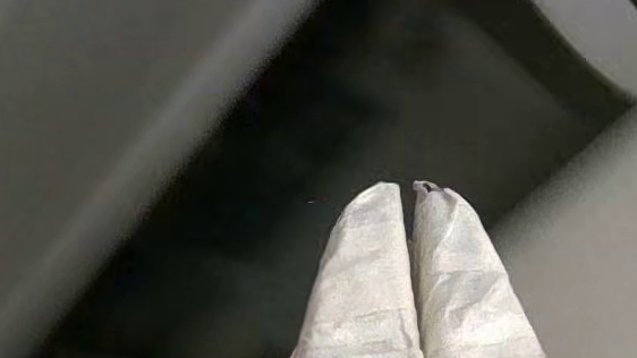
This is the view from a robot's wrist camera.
Operator: How far is point (381,139) from the microwave door at (389,90)?
Robot: 0.034 m
Operator: Is distance camera to point (246,155) smaller than 0.2 m?
Robot: no
Operator: Is the microwave door at (389,90) in excess of 0.86 m from the lens?
Robot: no
Operator: Answer this for the image: point (381,139) closer to the camera than point (519,263)?
Robot: yes
Operator: please estimate depth for point (555,162)
Robot: 0.469 m
